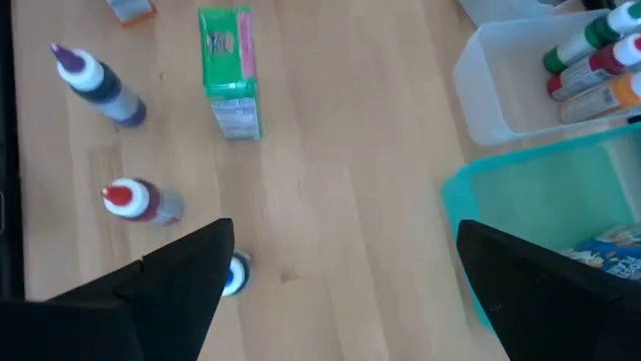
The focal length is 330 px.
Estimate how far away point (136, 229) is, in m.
0.325
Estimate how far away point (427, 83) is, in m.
0.398
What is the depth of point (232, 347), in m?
0.316
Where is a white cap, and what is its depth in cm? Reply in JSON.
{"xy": [134, 209], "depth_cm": 23.9}
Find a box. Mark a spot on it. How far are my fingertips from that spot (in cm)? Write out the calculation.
Where the fingertips would meet: at (350, 233), depth ≈ 10.9 cm
Box: at (230, 84), depth ≈ 24.0 cm
Ahead = object depth − fingertip depth = 24.0 − 10.9 = 13.1 cm
Right of the fingertips ≈ -7.6 cm
Down from the fingertips ≈ -8.7 cm
Straight-line distance = √(ahead² + right² + down²) = √(13.1² + (-7.6)² + (-8.7)²) = 17.5 cm
